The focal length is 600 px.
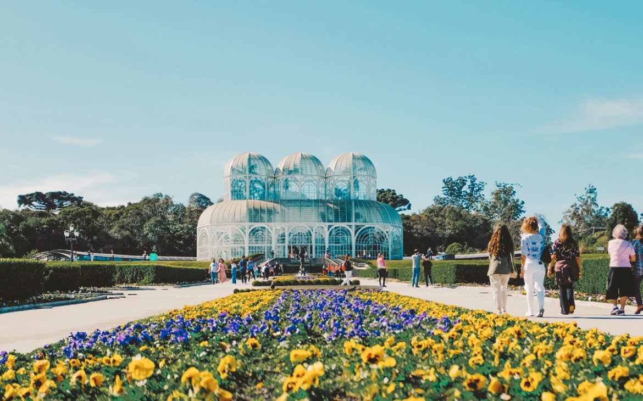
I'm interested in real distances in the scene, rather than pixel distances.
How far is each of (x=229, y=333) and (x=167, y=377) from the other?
1688mm

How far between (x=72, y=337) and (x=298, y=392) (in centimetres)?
318

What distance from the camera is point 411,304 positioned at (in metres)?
9.58

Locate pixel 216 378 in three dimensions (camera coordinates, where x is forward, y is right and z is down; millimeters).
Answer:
(3488, -609, 1038)

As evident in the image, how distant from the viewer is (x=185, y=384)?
3369 millimetres

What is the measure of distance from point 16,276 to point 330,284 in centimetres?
926

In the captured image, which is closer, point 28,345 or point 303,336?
point 303,336

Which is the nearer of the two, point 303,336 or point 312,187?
point 303,336

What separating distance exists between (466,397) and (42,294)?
17495mm

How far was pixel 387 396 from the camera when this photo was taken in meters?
2.97

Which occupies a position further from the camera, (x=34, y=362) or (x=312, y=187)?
(x=312, y=187)

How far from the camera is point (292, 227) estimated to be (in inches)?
2189

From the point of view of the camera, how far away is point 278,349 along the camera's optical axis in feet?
16.1

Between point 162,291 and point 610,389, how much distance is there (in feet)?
70.9

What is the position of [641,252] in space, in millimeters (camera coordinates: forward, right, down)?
(10852, 5785, 950)

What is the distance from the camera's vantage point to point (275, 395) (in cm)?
360

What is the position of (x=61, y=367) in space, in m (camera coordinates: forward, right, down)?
(3.83, -1.66, 1.07)

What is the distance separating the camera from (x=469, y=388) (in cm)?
302

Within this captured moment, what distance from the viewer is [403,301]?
10.4 m

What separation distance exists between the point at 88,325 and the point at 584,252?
44.0 metres

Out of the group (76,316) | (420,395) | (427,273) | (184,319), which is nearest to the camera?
(420,395)

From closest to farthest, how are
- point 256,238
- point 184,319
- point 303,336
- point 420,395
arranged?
point 420,395 < point 303,336 < point 184,319 < point 256,238

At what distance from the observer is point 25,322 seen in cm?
1058
